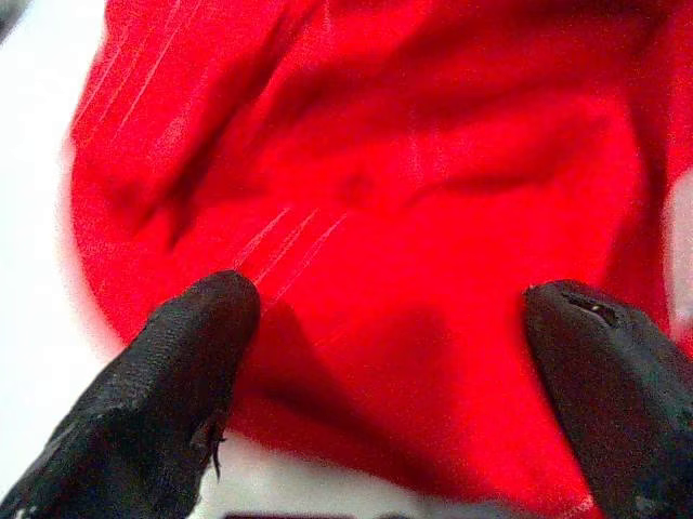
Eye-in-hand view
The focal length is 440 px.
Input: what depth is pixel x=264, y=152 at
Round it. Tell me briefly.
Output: 0.14 m or so.
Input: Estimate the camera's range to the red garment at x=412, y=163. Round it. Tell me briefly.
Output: About 0.13 m from the camera.
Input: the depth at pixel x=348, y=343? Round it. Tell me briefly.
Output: Looks like 0.10 m.
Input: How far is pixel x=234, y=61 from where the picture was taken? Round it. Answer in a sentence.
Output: That's 0.13 m.
